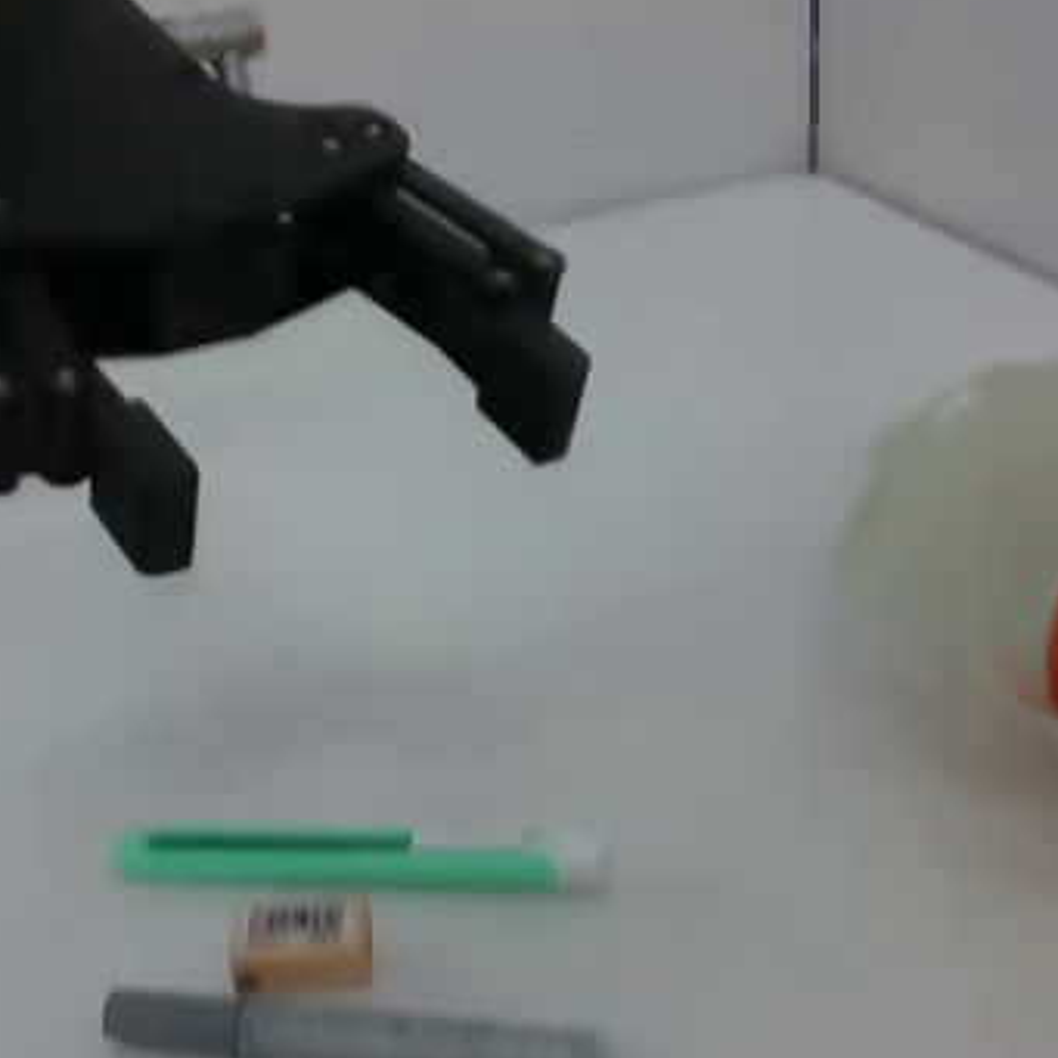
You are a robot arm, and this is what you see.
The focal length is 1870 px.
The width across the eraser at (302, 932) works out to 2.2 centimetres.
Ranking the glue stick at (358, 1047) and the knife at (358, 851) by depth, the farther comes out as the knife.
At its longest, the eraser at (302, 932) measures roughly 3.2 centimetres.
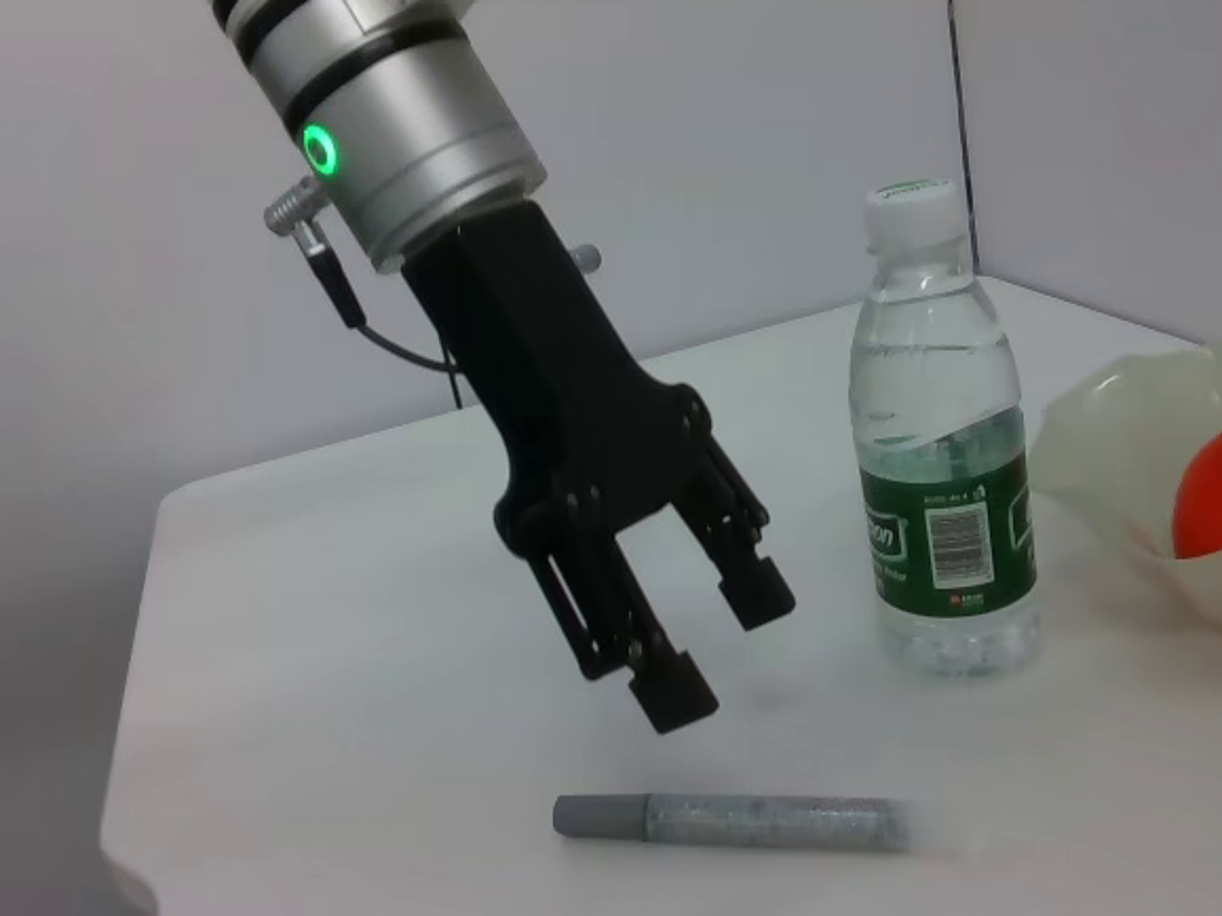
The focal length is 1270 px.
The width across the knife at (729, 822) works out to 1.5 centimetres.
At its longest, the knife at (729, 822) measures roughly 11.4 centimetres.
